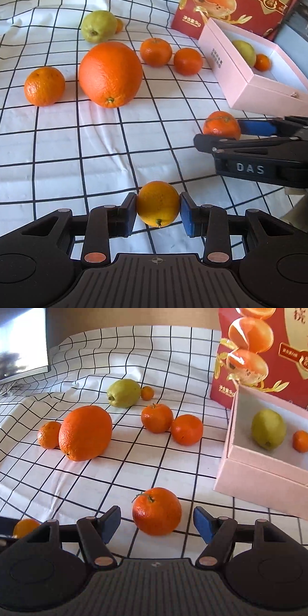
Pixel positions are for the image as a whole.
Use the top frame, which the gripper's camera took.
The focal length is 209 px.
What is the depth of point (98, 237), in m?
0.072
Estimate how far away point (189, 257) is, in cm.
6.1
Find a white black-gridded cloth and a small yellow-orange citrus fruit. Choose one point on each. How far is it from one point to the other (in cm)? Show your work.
White black-gridded cloth: at (16, 135), depth ≈ 18.5 cm
Small yellow-orange citrus fruit: at (158, 204), depth ≈ 13.1 cm
Gap across the image ≈ 15.6 cm
Depth gap = 18.5 - 13.1 = 5.4 cm
Straight-line distance = sqrt(gap across the image^2 + depth gap^2) = sqrt(15.6^2 + 5.4^2) = 16.5 cm
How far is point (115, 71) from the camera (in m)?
0.190
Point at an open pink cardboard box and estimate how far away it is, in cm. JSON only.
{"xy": [262, 93], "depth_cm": 27.3}
